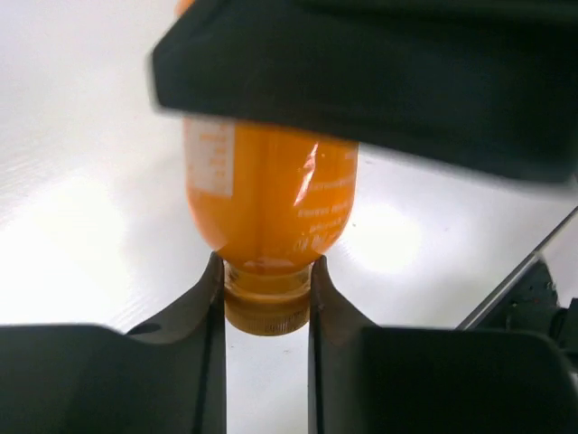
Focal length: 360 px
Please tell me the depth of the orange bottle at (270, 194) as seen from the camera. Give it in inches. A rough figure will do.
4
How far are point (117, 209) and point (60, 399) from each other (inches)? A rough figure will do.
10
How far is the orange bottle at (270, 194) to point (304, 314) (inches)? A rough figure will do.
2
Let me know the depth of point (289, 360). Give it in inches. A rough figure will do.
14
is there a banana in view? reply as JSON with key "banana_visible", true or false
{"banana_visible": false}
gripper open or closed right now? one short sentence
The gripper is mostly closed, with a narrow gap between the fingers.
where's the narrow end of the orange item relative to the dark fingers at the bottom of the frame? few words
between the two fingertips
